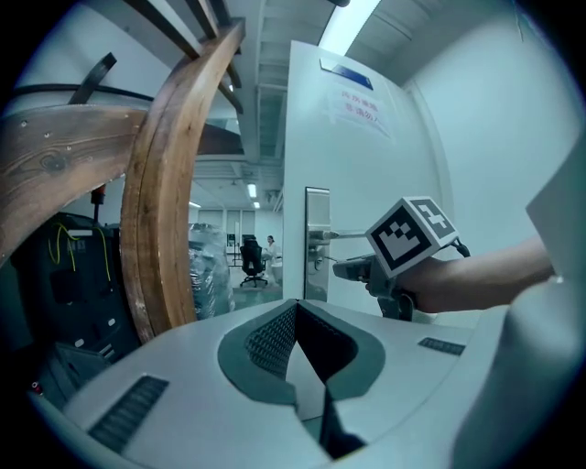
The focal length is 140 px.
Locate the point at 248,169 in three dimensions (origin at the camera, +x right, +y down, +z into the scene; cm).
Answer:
(-94.5, -133.2, 262.2)

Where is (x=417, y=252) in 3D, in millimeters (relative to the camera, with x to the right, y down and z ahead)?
(123, 19, 112)

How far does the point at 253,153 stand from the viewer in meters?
2.005

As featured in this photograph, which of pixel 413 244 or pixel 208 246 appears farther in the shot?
pixel 208 246

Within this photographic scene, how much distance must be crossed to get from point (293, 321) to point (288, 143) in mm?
398

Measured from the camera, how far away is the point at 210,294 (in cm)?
76.1

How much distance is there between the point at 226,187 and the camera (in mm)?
3035

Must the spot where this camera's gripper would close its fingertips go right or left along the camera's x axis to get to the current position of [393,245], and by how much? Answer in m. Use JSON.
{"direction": "right", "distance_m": 0.101}

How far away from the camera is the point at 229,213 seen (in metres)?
3.483

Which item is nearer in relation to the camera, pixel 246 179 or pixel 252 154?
pixel 252 154

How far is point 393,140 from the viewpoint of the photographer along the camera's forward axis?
0.431 metres

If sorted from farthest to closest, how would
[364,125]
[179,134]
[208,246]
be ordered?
[208,246], [364,125], [179,134]

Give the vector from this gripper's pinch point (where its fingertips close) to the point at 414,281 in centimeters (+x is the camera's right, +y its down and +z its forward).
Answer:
(13.0, 0.2, 1.6)

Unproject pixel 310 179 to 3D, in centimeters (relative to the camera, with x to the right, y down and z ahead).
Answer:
(4.4, -14.3, 35.3)

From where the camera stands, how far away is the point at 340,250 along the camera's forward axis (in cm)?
37.7

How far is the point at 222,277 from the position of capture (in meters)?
0.908

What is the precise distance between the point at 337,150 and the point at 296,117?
0.160m

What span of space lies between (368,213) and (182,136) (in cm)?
58.7

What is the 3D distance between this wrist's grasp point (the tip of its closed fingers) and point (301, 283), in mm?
252

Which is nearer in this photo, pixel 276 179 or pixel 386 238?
pixel 386 238

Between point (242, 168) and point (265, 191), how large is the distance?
0.807 m

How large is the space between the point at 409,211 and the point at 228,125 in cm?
310.0

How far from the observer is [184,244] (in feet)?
1.150

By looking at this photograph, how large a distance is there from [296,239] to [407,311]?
0.269m

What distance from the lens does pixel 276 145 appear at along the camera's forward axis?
2.035 meters

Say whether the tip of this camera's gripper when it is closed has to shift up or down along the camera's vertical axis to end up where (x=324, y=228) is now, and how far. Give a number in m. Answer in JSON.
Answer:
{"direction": "up", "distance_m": 0.067}

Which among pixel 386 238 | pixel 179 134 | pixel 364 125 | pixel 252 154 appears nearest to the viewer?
pixel 386 238
